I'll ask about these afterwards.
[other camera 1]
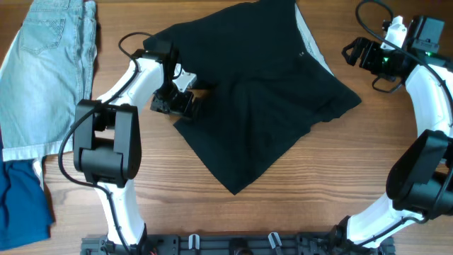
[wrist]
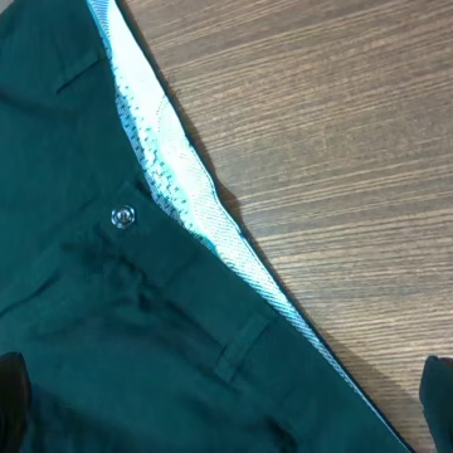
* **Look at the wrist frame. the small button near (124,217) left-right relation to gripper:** left
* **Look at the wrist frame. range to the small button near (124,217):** 28.0 cm
